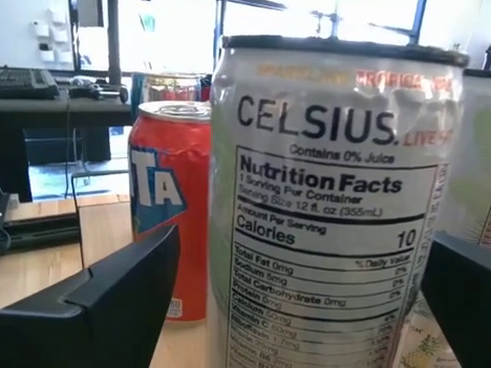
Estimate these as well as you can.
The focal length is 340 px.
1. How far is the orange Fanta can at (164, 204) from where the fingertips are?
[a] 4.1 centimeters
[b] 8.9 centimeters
b
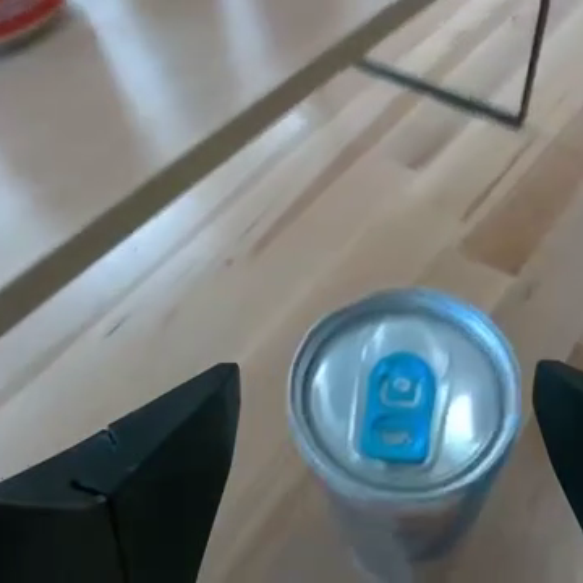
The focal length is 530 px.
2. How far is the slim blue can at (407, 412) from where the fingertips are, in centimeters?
0.6 centimeters.
